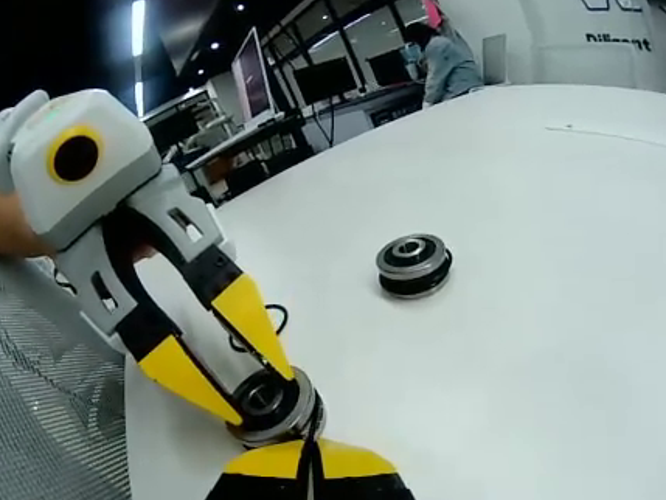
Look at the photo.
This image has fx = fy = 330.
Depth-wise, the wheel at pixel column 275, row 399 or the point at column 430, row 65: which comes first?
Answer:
The nearer one is the wheel at pixel column 275, row 399.
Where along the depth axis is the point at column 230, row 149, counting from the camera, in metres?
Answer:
Approximately 0.77 m.
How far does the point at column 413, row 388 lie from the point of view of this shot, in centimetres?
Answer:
Roughly 13 cm from the viewpoint.
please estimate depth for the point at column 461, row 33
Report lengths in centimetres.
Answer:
Its depth is about 190 cm.
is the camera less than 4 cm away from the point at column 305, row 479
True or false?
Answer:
False.
